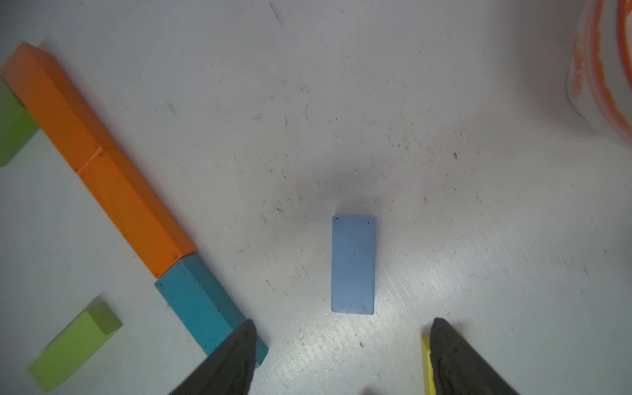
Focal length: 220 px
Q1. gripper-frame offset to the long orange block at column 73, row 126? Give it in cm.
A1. Shift 19.0 centimeters to the left, 6.2 centimeters up and 10.4 centimeters forward.

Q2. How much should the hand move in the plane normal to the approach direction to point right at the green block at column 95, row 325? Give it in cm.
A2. To line the gripper up with the green block at column 95, row 325 in its own frame, it should move 18.2 centimeters to the left and 6.6 centimeters down.

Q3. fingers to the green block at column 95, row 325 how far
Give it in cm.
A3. 20.0 centimeters from the fingertips.

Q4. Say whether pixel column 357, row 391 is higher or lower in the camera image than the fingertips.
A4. In the camera image, pixel column 357, row 391 appears lower than the fingertips.

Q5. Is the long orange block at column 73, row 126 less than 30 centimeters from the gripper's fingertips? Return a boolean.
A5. true

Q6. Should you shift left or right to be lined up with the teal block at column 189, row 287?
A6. The answer is left.

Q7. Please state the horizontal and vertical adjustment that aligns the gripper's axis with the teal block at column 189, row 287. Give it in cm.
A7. The in-plane displacement from the gripper axis to the teal block at column 189, row 287 amounts to 10.2 centimeters to the left and 3.2 centimeters down.

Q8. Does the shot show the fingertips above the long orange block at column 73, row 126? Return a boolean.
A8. False.

